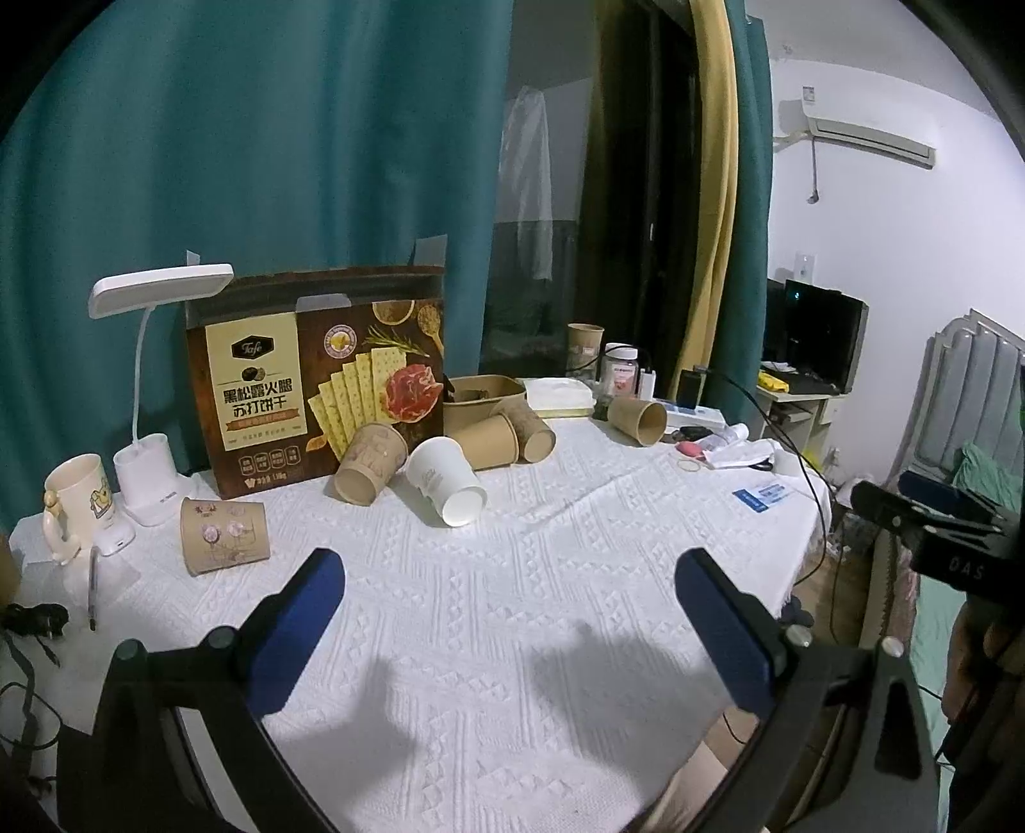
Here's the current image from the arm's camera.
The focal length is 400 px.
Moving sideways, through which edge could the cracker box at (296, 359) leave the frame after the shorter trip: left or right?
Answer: left
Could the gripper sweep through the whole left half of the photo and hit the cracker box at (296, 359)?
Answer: yes
